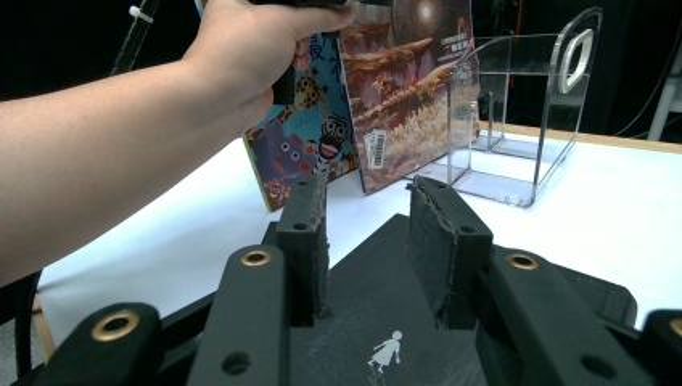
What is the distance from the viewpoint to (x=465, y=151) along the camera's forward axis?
363mm

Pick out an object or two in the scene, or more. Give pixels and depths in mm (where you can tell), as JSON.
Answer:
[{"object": "cover", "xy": [378, 320], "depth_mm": 185}, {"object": "holder", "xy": [521, 103]}, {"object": "picture book", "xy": [311, 127], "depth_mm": 381}]

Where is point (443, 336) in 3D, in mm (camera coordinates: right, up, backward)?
(50, -71, -171)

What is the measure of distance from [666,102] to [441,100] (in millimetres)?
1561

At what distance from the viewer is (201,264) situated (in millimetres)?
311

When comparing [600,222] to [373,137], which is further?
[373,137]

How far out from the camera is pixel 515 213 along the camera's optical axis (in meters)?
0.309

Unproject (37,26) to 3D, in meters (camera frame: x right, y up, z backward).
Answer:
(-0.751, 0.413, -0.864)

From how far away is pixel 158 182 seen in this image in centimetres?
22.3

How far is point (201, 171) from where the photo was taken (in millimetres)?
501

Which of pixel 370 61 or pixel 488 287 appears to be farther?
pixel 370 61

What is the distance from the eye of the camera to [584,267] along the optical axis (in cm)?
24.3

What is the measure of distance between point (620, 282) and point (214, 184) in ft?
1.386

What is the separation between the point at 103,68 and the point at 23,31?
0.557ft

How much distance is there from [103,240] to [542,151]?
43.6cm

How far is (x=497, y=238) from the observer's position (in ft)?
0.927

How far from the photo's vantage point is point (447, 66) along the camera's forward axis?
0.396m
